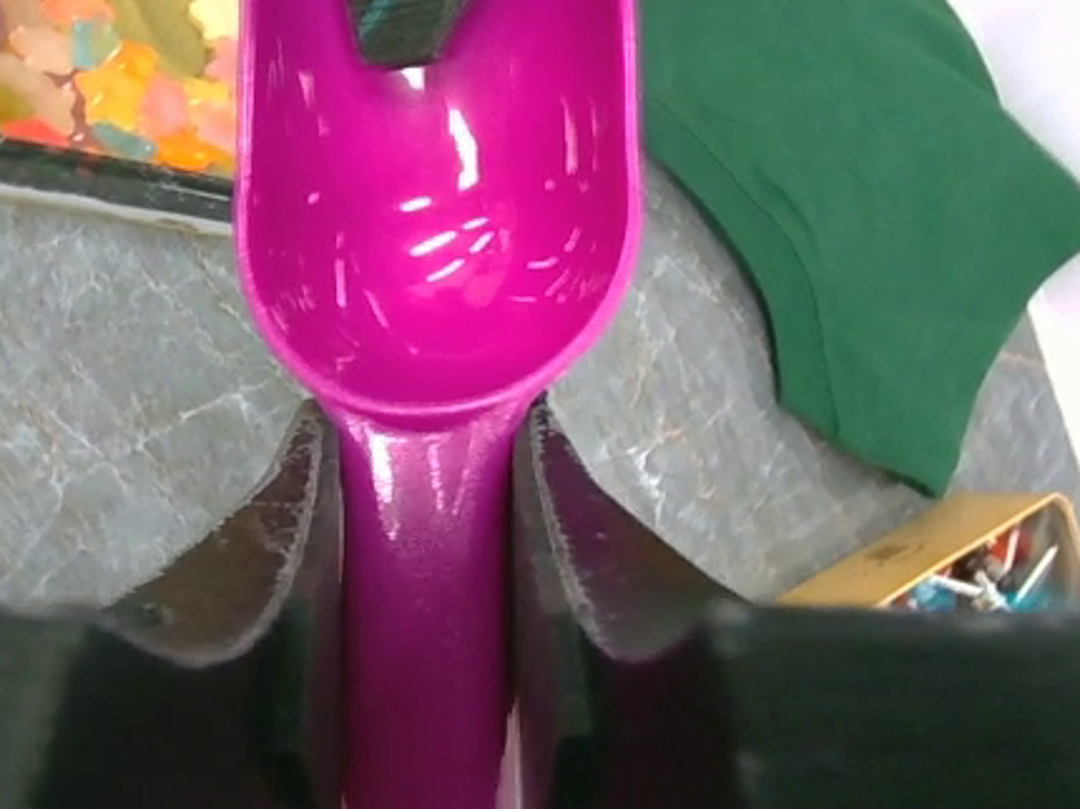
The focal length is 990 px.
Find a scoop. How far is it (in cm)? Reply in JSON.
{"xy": [440, 214], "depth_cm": 16.1}
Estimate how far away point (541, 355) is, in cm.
13.6
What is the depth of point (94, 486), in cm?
31.3
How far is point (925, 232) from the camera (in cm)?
49.9
